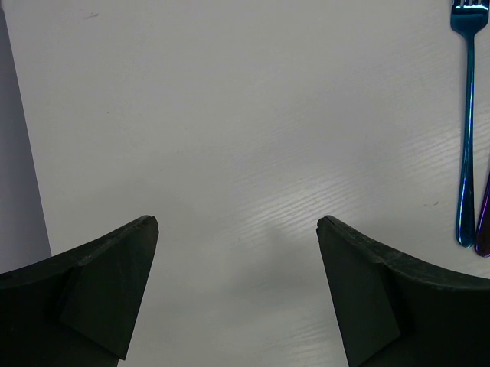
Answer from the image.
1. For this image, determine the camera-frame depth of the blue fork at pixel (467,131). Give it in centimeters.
Roughly 21.4 cm.
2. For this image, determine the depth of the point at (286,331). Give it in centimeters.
Roughly 23.7 cm.
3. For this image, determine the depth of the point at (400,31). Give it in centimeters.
Roughly 23.7 cm.
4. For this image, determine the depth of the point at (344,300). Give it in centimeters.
Roughly 11.0 cm.
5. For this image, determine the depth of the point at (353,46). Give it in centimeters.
Roughly 24.7 cm.
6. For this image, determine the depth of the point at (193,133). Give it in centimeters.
Roughly 28.3 cm.
